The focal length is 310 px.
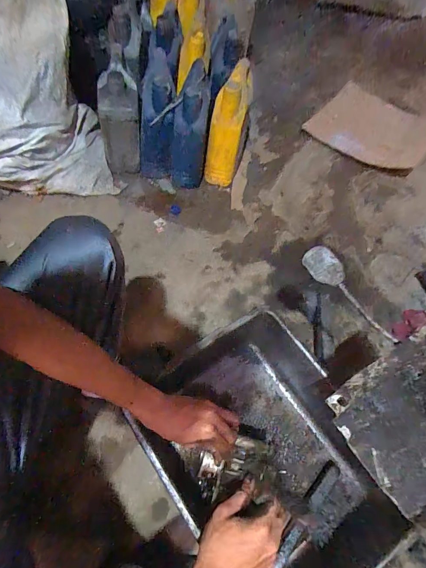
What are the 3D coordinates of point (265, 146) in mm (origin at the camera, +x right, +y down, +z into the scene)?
(167, -464, 1200)

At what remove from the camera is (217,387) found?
59.8cm

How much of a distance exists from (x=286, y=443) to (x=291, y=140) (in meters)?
1.045

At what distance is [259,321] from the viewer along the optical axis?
63.6 cm

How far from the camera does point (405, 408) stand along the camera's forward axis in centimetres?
40.7

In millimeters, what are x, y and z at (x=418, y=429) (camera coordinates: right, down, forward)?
(248, 184, 398)

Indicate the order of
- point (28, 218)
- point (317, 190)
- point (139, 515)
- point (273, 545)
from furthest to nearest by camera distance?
point (317, 190) → point (28, 218) → point (139, 515) → point (273, 545)

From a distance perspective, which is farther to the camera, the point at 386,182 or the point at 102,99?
the point at 386,182

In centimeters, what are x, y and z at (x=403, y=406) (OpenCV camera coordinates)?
(23.4, 16.0, 40.7)

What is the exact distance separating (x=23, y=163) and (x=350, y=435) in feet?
3.145

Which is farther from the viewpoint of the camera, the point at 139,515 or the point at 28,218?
the point at 28,218

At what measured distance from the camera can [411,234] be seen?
1.092 metres

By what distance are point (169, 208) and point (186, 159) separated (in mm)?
154

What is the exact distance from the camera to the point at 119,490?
2.016ft

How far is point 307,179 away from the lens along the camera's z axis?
3.847 ft

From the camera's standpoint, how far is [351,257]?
104.6cm

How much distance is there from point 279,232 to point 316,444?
2.101ft

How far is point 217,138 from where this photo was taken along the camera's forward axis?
3.318 feet

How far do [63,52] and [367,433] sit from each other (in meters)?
1.164

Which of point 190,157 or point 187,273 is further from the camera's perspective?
point 190,157

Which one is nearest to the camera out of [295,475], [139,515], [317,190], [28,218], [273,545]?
[273,545]

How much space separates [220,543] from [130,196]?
932 mm

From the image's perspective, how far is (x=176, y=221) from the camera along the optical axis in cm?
99.7
